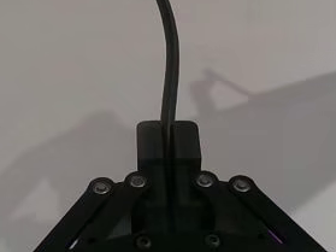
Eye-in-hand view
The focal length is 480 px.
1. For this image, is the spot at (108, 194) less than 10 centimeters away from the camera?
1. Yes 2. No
2
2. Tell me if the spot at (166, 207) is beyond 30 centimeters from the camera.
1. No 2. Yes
1
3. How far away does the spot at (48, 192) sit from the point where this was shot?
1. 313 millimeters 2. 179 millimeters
1
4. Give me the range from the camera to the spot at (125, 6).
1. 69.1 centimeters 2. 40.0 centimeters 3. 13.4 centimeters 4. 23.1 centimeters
2
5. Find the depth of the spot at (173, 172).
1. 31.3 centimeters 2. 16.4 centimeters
2
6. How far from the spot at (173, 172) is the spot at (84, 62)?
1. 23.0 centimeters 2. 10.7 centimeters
1
